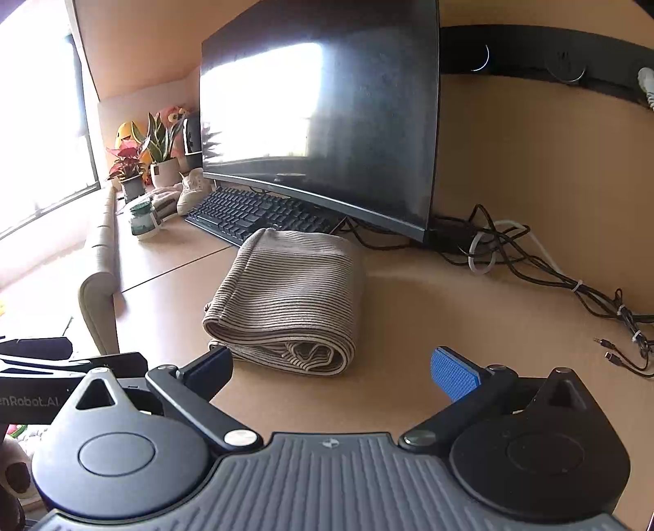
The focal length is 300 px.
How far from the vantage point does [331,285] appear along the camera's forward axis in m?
0.305

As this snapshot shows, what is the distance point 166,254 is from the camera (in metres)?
0.534

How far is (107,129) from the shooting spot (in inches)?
44.36

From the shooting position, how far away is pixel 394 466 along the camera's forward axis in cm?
4.8

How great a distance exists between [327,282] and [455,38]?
1.306 feet

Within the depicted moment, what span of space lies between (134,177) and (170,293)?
2.345ft

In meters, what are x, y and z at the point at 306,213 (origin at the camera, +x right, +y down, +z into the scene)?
(-0.050, -0.107, 0.490)

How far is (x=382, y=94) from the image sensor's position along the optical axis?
28.8 centimetres

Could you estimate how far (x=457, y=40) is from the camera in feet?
1.022

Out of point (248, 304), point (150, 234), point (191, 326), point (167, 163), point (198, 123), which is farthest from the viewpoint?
point (167, 163)

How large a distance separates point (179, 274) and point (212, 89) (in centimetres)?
45.2

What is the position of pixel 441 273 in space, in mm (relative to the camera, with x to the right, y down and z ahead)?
(151, -7, 421)

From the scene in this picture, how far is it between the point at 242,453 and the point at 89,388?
5.5 cm

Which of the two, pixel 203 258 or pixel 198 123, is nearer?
pixel 203 258

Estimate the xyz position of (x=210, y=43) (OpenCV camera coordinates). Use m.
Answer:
(-0.305, -0.568, 0.518)

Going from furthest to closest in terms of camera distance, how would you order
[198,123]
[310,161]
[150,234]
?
1. [198,123]
2. [150,234]
3. [310,161]

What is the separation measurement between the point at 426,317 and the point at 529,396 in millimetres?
272

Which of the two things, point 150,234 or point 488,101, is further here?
point 150,234

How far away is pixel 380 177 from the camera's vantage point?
0.338 m

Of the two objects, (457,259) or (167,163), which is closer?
(457,259)

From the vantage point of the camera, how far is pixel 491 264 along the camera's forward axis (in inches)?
16.30

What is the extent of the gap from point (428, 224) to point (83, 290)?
530 millimetres

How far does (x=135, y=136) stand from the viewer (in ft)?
2.992
